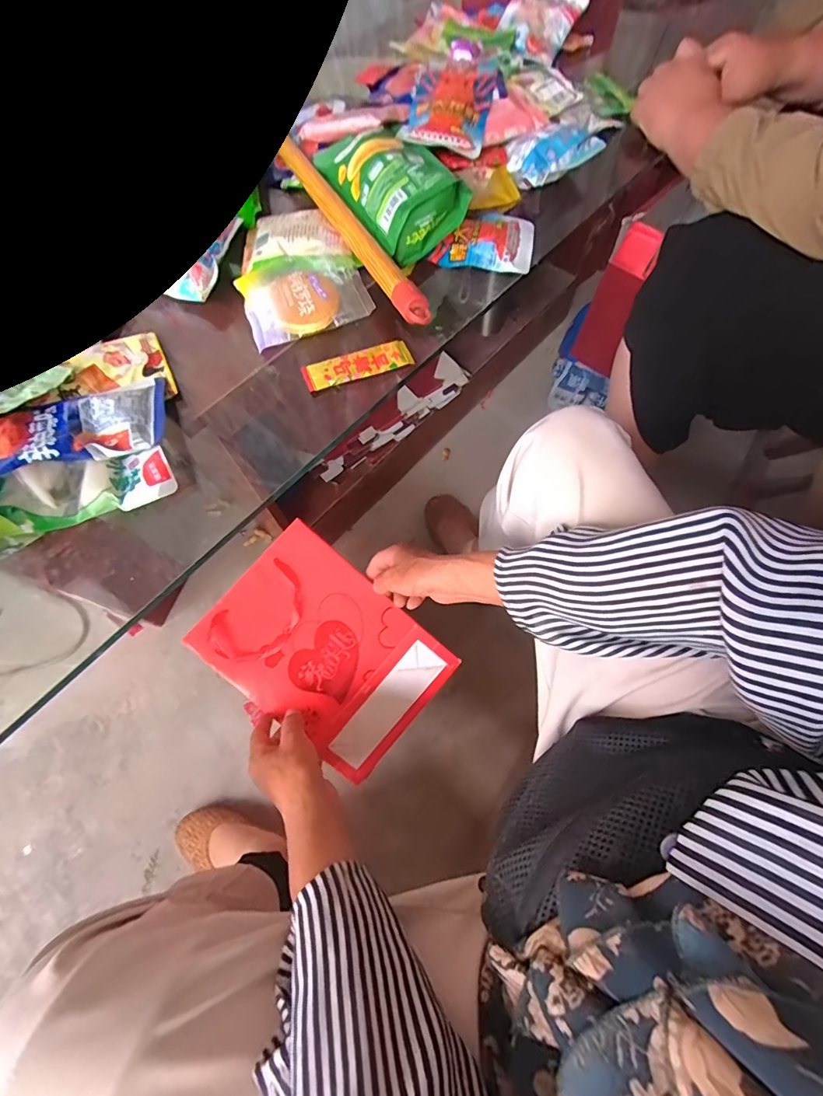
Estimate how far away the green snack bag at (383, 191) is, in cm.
48.9
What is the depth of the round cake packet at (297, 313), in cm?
46.8
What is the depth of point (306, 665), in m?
0.50
